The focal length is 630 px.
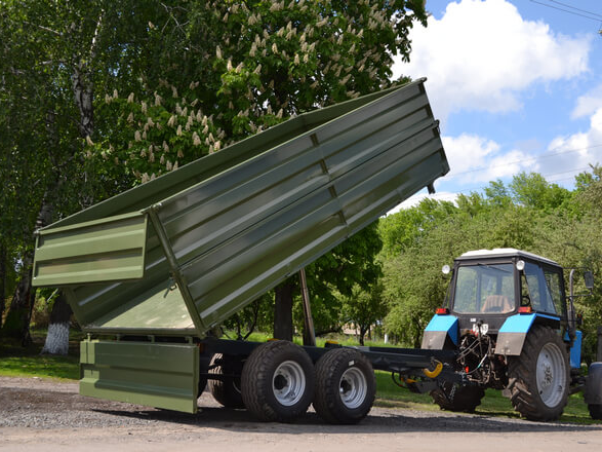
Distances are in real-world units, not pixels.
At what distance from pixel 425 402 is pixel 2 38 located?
11.1 metres

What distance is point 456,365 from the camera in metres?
9.64

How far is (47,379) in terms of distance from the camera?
40.1ft

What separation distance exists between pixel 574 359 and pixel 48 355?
42.5 feet

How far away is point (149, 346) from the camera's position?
6508 mm

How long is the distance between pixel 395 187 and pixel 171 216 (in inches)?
143

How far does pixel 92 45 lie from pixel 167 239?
9.52m

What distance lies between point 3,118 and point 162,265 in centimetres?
694

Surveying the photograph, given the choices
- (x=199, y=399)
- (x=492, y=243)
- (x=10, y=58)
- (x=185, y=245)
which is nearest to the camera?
(x=185, y=245)

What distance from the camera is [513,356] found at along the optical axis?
9182 millimetres

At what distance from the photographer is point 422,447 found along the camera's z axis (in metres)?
5.81

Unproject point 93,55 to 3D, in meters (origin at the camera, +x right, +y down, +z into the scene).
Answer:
(-4.42, -3.62, 13.57)

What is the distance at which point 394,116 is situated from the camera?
8.17 m

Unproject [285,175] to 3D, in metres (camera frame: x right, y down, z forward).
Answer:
(-0.16, -0.54, 6.69)

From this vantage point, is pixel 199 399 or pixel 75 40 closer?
pixel 199 399

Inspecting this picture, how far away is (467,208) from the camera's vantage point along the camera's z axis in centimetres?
5545

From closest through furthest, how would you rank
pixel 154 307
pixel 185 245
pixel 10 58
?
pixel 185 245
pixel 154 307
pixel 10 58

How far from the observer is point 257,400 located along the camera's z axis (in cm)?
637

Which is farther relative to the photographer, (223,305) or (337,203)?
(337,203)

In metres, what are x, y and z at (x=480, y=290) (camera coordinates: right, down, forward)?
(2.88, 1.03, 10.13)

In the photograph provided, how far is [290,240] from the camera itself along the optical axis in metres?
6.87

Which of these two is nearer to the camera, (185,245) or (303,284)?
(185,245)

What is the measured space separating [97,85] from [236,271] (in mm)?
9194
